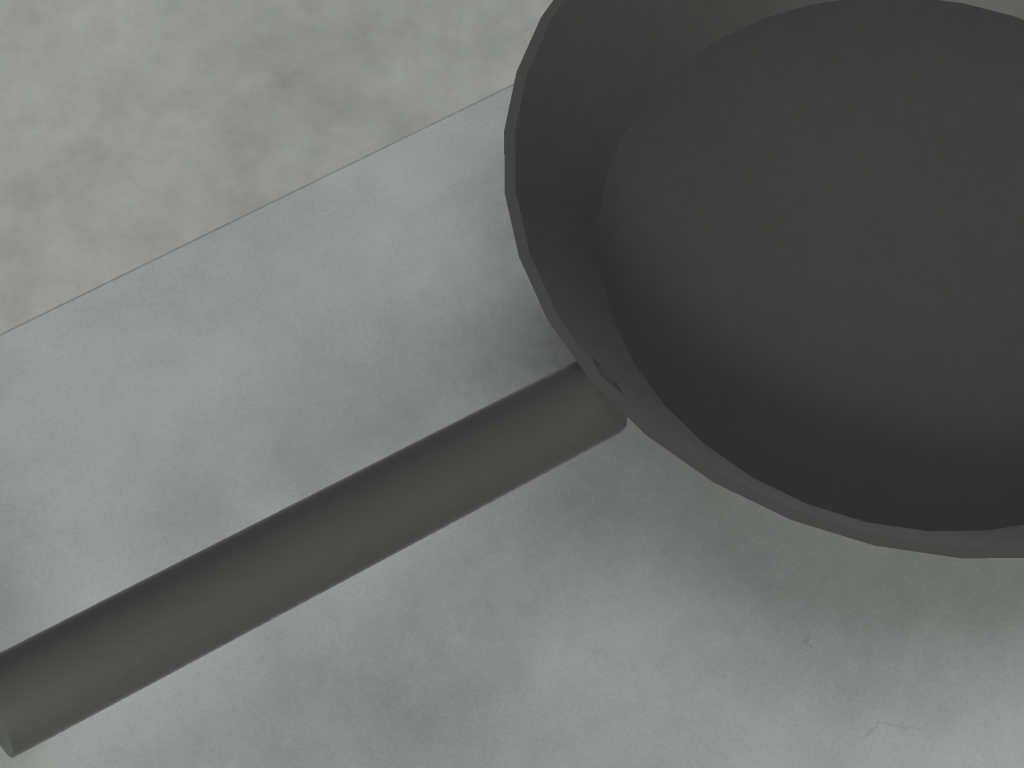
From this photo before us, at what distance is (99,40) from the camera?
1.615 m

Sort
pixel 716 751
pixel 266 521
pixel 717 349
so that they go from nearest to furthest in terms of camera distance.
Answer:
pixel 266 521, pixel 716 751, pixel 717 349

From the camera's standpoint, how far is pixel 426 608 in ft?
1.652

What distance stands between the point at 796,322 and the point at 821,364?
0.049 feet

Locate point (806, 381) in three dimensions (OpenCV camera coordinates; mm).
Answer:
(82, -1, 532)

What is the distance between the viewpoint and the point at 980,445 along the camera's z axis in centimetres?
52.2

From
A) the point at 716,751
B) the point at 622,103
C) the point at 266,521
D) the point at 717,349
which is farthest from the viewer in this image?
the point at 622,103

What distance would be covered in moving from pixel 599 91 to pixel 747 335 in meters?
0.087

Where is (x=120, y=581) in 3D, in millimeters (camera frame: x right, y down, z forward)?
(-104, 52, 508)

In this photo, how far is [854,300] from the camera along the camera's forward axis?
54.6 cm

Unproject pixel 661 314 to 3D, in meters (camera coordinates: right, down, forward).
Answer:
(0.042, -0.020, 0.544)

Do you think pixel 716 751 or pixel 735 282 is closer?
pixel 716 751

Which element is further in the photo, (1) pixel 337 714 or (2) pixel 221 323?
(2) pixel 221 323

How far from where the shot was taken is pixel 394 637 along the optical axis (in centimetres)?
50.0

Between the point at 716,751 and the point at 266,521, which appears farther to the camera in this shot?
the point at 716,751

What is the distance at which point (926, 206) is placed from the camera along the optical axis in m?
0.562

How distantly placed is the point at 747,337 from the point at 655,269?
0.034 metres

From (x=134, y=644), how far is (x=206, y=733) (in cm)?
6.8

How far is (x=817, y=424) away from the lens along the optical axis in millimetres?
526

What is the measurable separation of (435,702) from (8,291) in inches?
42.39

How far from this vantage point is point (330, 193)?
0.571 meters

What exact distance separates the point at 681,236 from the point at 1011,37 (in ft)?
0.422

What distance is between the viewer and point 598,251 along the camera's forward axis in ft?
1.819
